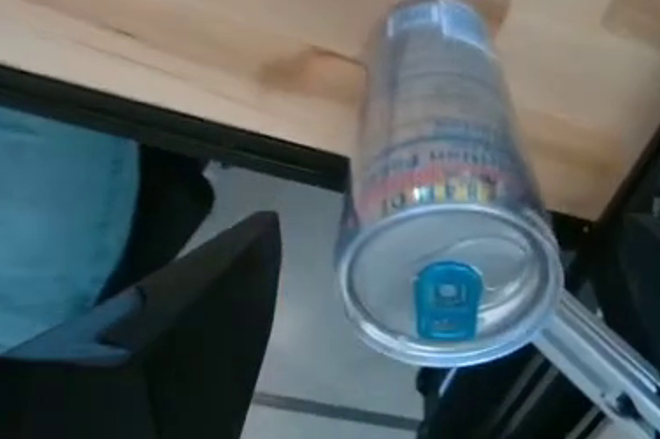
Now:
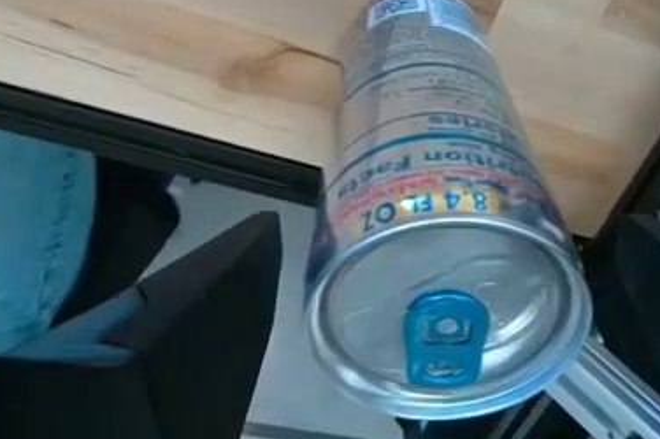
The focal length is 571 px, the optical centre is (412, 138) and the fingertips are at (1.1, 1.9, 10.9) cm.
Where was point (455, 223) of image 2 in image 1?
[453, 210]
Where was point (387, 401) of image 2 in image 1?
[401, 351]
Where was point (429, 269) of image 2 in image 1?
[434, 245]
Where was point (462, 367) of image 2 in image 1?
[461, 325]
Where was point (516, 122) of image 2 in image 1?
[512, 123]
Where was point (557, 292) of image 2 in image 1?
[538, 266]
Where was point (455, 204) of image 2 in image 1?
[452, 194]
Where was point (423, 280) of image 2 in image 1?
[430, 253]
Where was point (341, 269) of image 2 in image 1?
[364, 243]
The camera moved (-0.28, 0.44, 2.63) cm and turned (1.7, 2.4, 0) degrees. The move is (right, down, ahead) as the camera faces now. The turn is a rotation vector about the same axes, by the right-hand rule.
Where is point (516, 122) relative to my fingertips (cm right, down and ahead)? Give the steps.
In image 1: (512, 123)
Lens distortion: small
With the camera's turn undone = (512, 123) rotated by (-1.7, -2.4, 0) degrees = (487, 140)
Shift in x = 487 - 516 = -29 px
Pixels from centre = 487 - 412 = 75 px
Depth = (focal length · move right - pixels from centre · move ahead) / shift = (571 · (-0.28) - 75 · 2.63) / (-29) = (-159.88 - 197.25) / (-29) = -357.13 / (-29) = 12.3 cm
Right of the camera = (x - centre x) · depth / focal length = (516 - 412) · 12.3 / 571 = 2.2 cm
Down from the camera = (y - centre y) · depth / focal length = (122 - 138) · 12.3 / 571 = -0.3 cm
From the fingertips = (right, down, depth) - fingertips = (2.2, -0.3, 12.3) - (1.1, 1.9, 10.9) = (1.1, -2.2, 1.4) cm
Is that point where the fingertips would close? no
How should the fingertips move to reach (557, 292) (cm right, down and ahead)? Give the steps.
In image 1: (538, 266)
Lens distortion: small
With the camera's turn undone = (538, 266) rotated by (-1.7, -2.4, 0) degrees = (514, 283)
Shift in x = 514 - 557 = -43 px
Pixels from centre = 514 - 412 = 102 px
Depth = (focal length · move right - pixels from centre · move ahead) / shift = (571 · (-0.28) - 102 · 2.63) / (-43) = (-159.88 - 268.26) / (-43) = -428.14 / (-43) = 10.0 cm
Right of the camera = (x - centre x) · depth / focal length = (557 - 412) · 10.0 / 571 = 2.5 cm
Down from the camera = (y - centre y) · depth / focal length = (292 - 138) · 10.0 / 571 = 2.7 cm
From the fingertips = (right, down, depth) - fingertips = (2.5, 2.7, 10.0) - (1.1, 1.9, 10.9) = (1.4, 0.8, -0.9) cm
Is that point where the fingertips would close? yes
